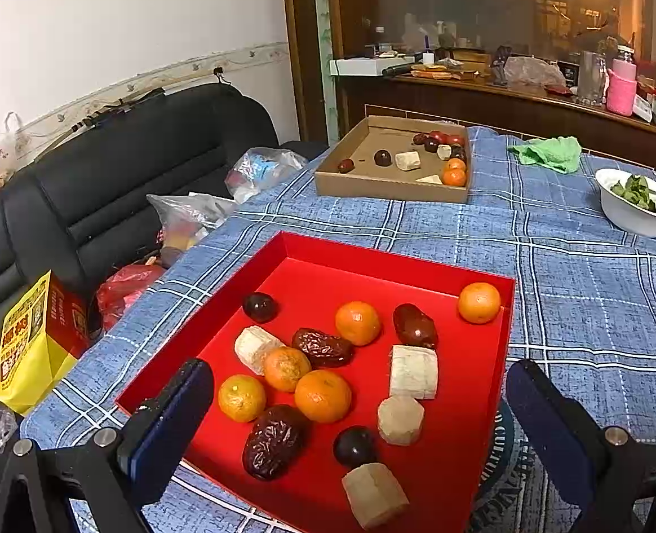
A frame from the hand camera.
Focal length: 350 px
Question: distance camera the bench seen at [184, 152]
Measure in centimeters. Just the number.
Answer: 107.3

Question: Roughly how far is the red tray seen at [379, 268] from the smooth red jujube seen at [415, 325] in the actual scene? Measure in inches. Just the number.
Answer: 3.5

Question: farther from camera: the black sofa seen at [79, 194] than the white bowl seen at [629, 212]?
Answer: Yes.

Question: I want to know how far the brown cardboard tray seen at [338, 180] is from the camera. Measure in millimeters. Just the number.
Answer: 441

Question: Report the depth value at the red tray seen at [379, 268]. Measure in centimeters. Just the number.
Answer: 32.1

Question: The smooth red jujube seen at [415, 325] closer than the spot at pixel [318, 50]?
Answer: Yes.

